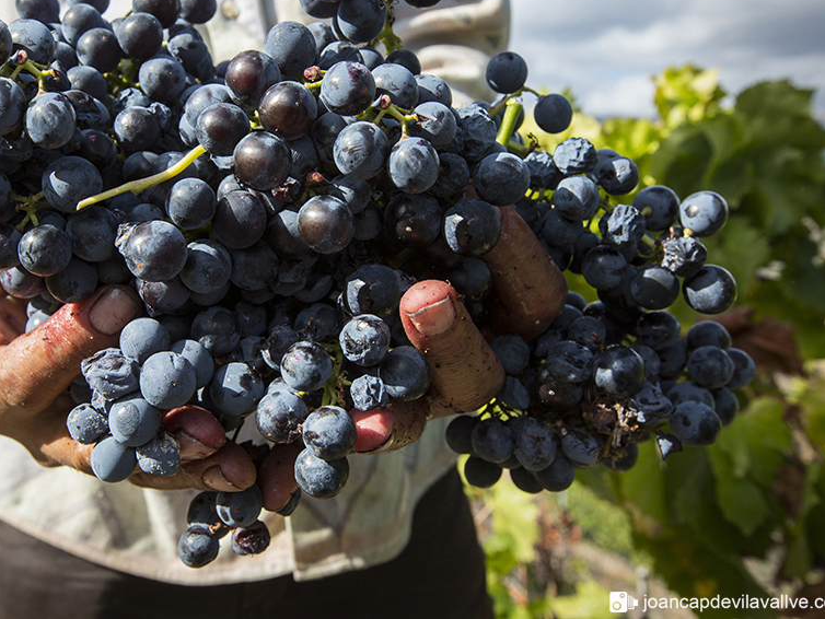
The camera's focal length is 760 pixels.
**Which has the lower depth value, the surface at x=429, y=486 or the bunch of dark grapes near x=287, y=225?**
bunch of dark grapes near x=287, y=225

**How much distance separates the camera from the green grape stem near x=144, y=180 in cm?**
25.7

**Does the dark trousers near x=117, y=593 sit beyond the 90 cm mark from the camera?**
No.

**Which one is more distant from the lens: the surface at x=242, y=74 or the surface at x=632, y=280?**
surface at x=632, y=280

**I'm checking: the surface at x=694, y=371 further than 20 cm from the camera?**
Yes.

